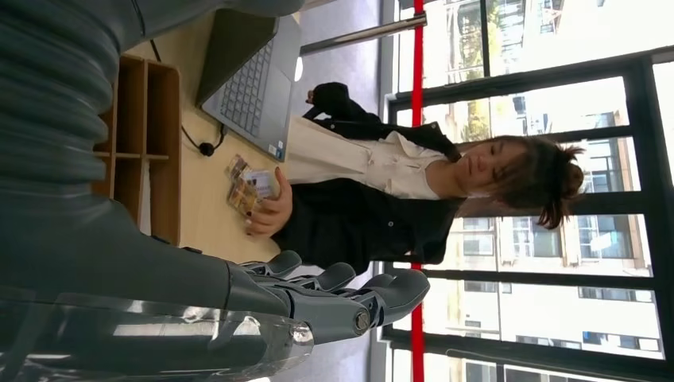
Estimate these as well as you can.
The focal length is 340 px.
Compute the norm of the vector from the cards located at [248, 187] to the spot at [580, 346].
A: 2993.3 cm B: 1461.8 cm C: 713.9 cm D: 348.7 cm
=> D
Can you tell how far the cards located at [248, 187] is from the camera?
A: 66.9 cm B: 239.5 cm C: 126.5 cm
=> A
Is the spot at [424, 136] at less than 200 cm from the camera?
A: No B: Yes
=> B
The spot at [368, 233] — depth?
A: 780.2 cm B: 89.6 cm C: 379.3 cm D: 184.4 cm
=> B
